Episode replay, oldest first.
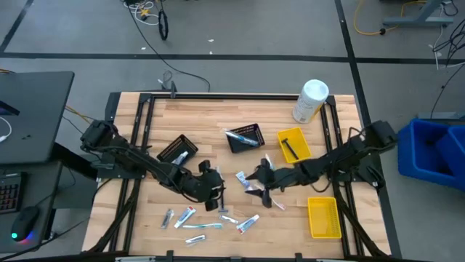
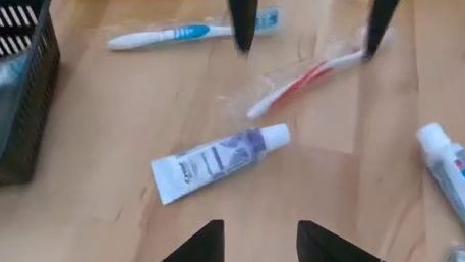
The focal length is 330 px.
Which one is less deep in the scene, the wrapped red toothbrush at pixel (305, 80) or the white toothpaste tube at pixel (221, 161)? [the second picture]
The white toothpaste tube

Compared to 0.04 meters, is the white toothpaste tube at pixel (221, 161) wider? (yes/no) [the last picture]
No

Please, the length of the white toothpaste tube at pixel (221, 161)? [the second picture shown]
~0.10 meters

